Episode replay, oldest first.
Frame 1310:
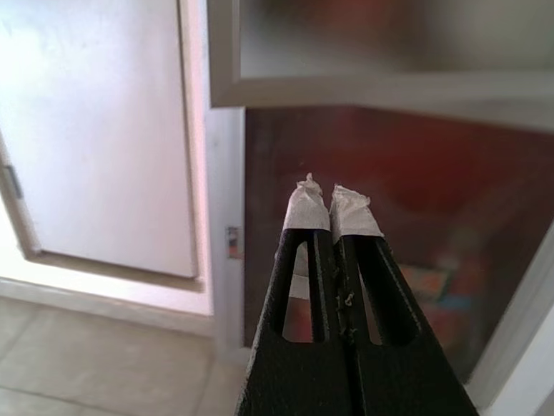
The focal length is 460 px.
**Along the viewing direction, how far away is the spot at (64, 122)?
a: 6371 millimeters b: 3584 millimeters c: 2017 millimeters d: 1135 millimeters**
d: 1135 millimeters

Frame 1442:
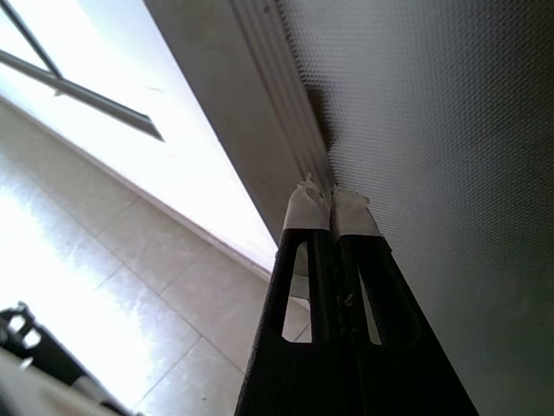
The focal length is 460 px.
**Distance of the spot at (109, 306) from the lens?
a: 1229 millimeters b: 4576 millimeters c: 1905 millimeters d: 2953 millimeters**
c: 1905 millimeters

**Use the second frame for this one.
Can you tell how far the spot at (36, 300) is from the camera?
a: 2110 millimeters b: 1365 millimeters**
a: 2110 millimeters

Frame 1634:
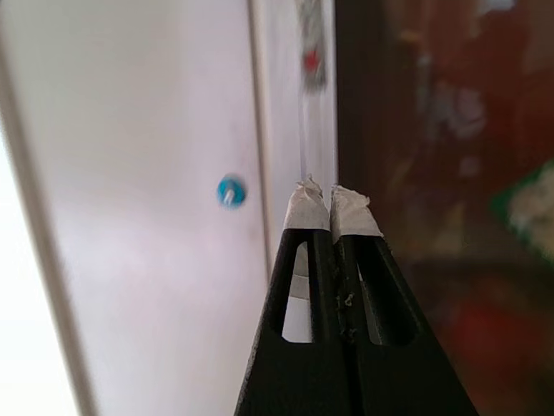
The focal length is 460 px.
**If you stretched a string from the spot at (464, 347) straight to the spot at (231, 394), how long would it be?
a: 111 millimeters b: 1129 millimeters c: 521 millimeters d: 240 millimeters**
c: 521 millimeters

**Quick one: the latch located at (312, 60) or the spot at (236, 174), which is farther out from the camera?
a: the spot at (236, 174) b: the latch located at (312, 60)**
a: the spot at (236, 174)

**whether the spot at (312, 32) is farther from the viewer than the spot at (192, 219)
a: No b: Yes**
a: No

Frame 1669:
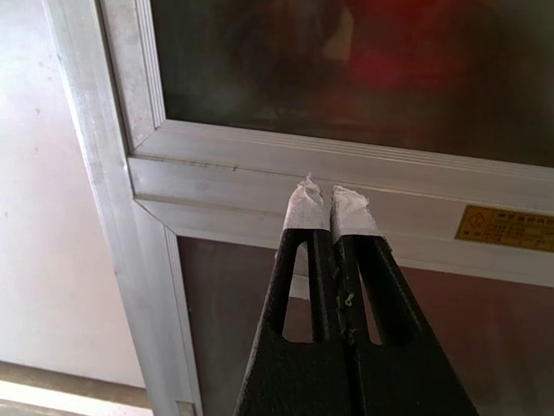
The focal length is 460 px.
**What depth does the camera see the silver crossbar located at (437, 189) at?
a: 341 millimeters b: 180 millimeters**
a: 341 millimeters

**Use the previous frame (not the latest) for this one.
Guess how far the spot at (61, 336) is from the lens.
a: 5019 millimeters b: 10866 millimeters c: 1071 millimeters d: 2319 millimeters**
c: 1071 millimeters

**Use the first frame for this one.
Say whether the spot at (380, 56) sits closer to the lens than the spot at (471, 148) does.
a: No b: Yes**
b: Yes

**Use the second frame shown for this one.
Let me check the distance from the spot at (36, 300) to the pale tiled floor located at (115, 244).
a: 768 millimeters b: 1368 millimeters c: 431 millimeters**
c: 431 millimeters

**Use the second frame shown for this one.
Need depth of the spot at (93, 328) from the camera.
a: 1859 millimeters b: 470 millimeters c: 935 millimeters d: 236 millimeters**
a: 1859 millimeters

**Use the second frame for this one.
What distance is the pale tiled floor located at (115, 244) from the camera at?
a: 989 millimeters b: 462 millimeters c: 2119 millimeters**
c: 2119 millimeters

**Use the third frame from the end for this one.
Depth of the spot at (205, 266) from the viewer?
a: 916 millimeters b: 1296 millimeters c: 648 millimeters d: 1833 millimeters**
d: 1833 millimeters

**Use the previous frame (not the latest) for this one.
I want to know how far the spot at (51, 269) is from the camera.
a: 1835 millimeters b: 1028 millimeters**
b: 1028 millimeters

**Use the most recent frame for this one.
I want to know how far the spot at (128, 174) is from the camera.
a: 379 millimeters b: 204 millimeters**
a: 379 millimeters

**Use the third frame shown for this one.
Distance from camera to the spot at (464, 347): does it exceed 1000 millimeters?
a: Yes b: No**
b: No

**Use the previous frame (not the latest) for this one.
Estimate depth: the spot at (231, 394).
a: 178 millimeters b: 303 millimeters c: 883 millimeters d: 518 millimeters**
c: 883 millimeters

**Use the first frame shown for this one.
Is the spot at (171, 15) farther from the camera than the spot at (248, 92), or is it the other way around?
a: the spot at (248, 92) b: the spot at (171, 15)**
b: the spot at (171, 15)

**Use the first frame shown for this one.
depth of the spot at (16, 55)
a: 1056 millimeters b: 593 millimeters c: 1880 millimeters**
a: 1056 millimeters

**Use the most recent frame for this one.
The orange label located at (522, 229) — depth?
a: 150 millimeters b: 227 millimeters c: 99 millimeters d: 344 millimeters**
d: 344 millimeters

